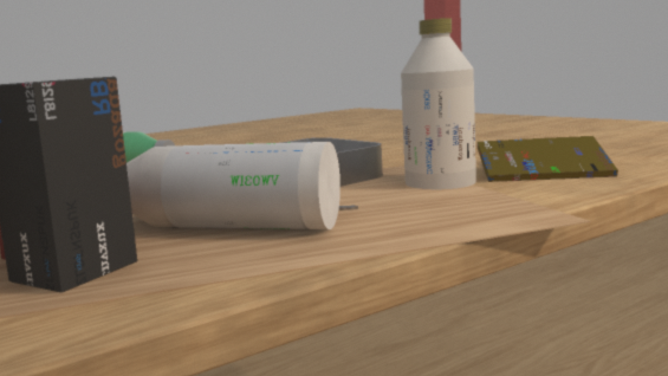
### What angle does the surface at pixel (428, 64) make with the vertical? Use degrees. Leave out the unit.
34

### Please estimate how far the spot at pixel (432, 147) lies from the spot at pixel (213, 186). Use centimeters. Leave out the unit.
22.0

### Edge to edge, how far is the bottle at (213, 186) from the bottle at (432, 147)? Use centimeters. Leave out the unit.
11.7

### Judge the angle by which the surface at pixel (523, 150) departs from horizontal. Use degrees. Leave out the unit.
19

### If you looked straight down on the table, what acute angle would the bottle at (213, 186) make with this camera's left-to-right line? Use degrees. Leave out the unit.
14

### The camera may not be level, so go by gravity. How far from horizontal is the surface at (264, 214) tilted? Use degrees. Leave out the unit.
61

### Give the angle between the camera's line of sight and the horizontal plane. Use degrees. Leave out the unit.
12

